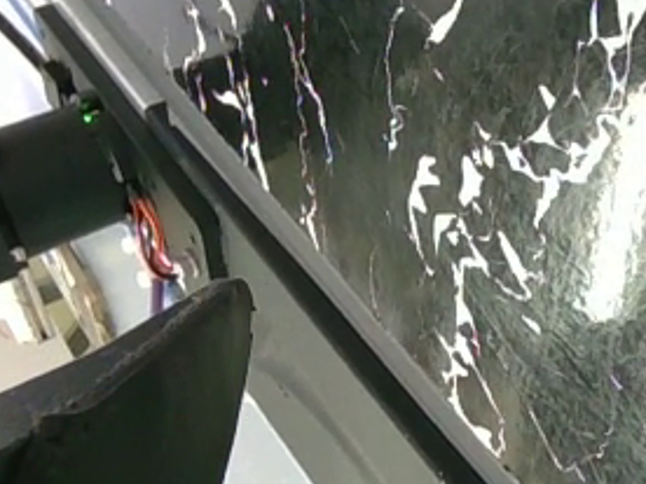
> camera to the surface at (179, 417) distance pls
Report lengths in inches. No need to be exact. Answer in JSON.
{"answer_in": 5}
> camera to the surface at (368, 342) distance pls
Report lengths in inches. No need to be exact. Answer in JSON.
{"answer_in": 12}
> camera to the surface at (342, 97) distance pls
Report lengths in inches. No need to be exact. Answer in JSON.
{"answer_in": 10}
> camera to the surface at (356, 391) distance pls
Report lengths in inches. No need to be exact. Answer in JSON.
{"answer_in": 13}
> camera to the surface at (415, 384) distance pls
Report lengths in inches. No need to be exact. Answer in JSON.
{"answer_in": 11}
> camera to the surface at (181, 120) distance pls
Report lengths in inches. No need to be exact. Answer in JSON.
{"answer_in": 16}
